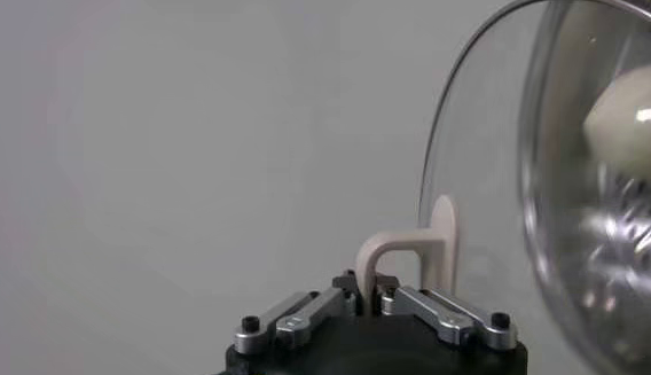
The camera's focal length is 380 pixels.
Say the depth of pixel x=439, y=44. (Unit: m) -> Close to 0.515 m.
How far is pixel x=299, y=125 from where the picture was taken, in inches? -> 21.4 in, roughly.
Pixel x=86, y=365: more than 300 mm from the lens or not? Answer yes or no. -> yes
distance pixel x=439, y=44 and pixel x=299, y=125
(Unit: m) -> About 0.226 m.
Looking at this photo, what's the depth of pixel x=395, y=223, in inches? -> Looks like 21.0 in.
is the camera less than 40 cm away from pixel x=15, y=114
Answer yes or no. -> no
